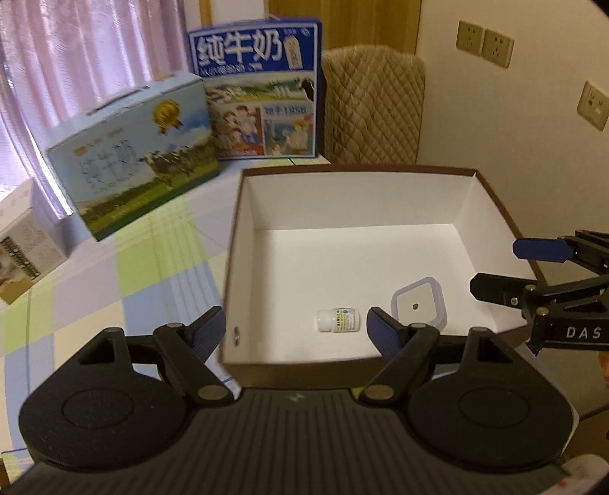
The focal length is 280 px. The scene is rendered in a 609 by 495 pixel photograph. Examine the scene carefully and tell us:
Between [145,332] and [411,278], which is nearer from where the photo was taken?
[145,332]

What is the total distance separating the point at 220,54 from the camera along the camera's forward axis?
0.391 meters

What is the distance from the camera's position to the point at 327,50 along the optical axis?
1.785 ft

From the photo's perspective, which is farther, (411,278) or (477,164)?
(477,164)

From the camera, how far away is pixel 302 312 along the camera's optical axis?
34.4cm

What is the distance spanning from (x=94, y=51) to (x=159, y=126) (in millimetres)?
996

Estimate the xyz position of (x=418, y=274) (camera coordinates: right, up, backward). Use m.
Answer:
(0.172, -0.046, -0.377)

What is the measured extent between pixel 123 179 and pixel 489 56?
0.875 m

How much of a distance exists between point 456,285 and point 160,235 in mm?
464

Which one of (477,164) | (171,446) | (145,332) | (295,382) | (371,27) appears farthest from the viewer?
(477,164)

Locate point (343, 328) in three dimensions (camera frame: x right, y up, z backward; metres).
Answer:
(0.053, -0.099, -0.313)

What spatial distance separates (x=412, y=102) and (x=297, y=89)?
1.550ft

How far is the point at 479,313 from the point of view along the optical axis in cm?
32.8

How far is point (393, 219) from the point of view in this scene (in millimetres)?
422

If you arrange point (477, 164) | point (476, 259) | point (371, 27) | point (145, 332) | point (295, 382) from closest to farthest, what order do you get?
1. point (295, 382)
2. point (145, 332)
3. point (476, 259)
4. point (371, 27)
5. point (477, 164)

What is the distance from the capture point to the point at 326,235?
42.4cm

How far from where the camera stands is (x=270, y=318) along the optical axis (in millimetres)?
339

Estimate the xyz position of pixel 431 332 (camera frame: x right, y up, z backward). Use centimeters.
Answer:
(4.9, -3.3, -9.2)

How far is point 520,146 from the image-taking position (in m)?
0.544

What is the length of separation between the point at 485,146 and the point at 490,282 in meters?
0.712

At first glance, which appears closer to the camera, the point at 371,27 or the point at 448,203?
the point at 448,203

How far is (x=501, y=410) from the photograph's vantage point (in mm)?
44

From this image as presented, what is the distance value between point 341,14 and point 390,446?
73.0 cm
